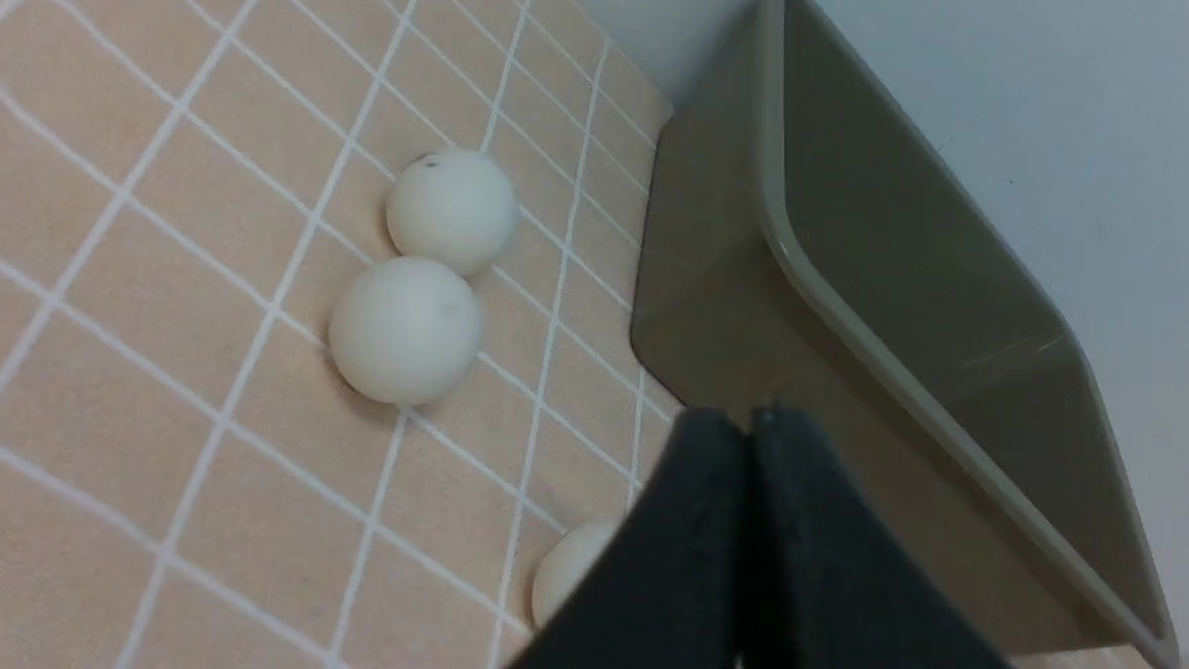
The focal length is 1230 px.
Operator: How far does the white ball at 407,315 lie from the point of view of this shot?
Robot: 31.9 cm
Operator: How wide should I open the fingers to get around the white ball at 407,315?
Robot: 3.8 cm
